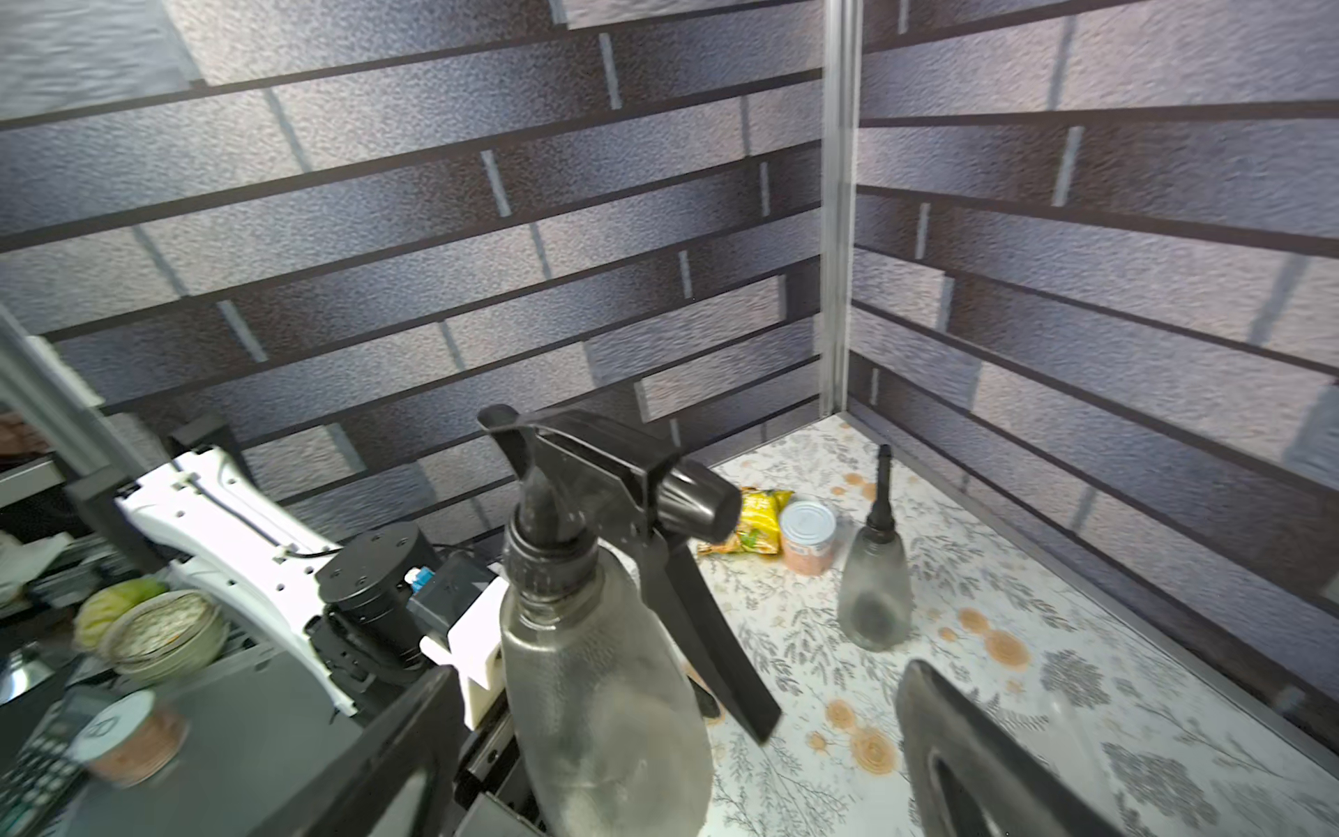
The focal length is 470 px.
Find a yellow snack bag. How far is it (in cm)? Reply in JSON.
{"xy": [755, 536], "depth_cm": 66.0}
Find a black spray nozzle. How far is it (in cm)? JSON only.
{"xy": [881, 513], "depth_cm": 48.0}
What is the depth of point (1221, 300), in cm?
41.4
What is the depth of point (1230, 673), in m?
0.489
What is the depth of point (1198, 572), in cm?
49.2
